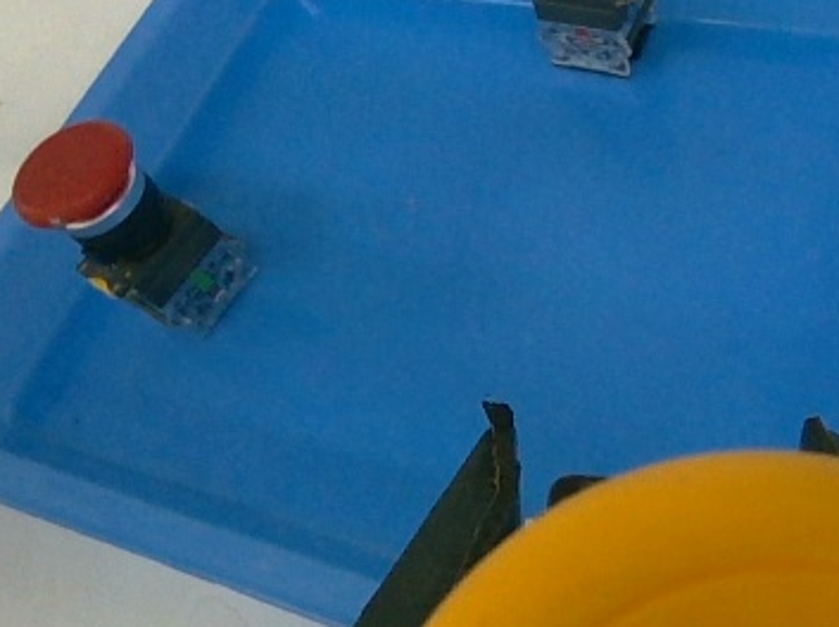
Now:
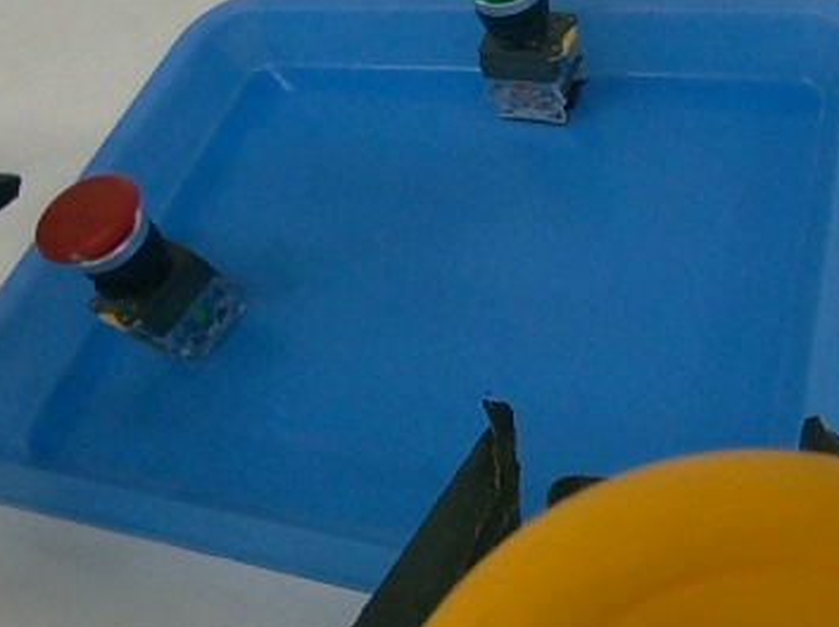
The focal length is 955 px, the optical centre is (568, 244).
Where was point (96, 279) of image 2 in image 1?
[83, 242]
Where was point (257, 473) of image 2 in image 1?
[263, 471]
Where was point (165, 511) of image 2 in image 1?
[155, 521]
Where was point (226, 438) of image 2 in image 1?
[230, 425]
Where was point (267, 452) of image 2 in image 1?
[275, 446]
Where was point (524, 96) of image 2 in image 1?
[582, 42]
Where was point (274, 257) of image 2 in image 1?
[290, 214]
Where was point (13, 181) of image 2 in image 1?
moved
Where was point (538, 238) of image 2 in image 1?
[592, 214]
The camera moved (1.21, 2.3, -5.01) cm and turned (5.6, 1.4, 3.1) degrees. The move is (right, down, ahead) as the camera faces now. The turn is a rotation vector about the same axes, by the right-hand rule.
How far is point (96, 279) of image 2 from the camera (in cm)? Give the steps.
Match in image 1: (83, 242)
Lens distortion: small
With the camera's turn undone = (83, 242) rotated by (-5.6, -1.4, -3.1) degrees = (53, 364)
Shift in y = 364 - 279 = 85 px
Pixels from centre = 364 - 244 = 120 px
Depth = (focal length * move down - pixels from centre * move ahead) / shift = (955 * 2.3 - 120 * (-5.01)) / 85 = (2196.5 - (-601.2)) / 85 = 2797.7 / 85 = 32.9 cm
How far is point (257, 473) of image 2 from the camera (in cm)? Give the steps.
Match in image 1: (263, 471)
Lens distortion: small
With the camera's turn undone = (263, 471) rotated by (-5.6, -1.4, -3.1) degrees = (243, 592)
Shift in y = 592 - 473 = 119 px
Pixels from centre = 592 - 244 = 348 px
Depth = (focal length * move down - pixels from centre * move ahead) / shift = (955 * 2.3 - 348 * (-5.01)) / 119 = (2196.5 - (-1743.48)) / 119 = 3939.98 / 119 = 33.1 cm
